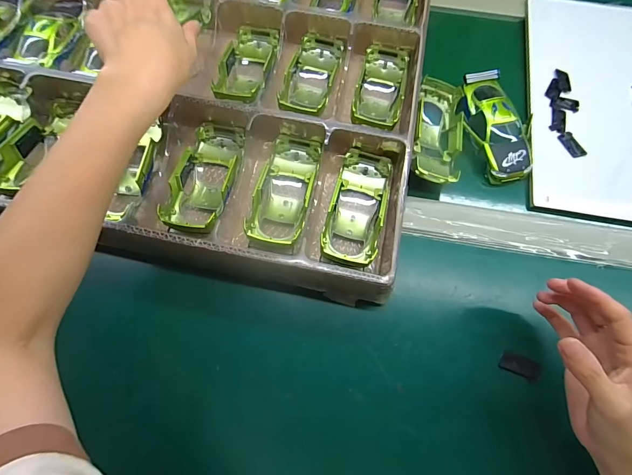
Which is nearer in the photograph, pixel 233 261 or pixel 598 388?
pixel 598 388

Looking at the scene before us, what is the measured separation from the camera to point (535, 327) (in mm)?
321

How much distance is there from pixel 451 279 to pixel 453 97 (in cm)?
21.8

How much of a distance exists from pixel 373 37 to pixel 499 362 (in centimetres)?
38.1

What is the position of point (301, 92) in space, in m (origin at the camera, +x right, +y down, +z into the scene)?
(-0.017, -0.174, 0.395)

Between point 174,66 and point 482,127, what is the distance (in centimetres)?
32.0

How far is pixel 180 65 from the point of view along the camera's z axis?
277 mm

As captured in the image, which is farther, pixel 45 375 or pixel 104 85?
pixel 104 85

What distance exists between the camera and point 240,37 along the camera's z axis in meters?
0.413

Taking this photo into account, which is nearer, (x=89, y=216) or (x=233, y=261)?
(x=89, y=216)

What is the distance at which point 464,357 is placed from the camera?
314 millimetres

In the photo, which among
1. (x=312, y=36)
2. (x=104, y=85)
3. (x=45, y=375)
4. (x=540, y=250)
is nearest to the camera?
(x=45, y=375)

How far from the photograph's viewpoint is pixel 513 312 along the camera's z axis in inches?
12.93

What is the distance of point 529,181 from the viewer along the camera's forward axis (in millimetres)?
377

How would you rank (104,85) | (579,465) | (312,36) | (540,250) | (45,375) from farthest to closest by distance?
(312,36) → (540,250) → (579,465) → (104,85) → (45,375)

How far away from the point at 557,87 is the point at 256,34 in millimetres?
378

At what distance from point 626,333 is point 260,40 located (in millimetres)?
466

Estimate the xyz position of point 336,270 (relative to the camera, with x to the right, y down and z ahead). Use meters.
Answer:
(0.018, 0.028, 0.284)

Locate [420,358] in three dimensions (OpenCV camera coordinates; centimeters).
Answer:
(10.0, 11.5, 31.6)

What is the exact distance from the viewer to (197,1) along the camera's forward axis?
0.381 m

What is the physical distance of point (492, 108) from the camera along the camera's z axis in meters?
0.372

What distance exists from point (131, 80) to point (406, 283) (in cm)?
29.4

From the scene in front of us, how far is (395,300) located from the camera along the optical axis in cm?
32.7
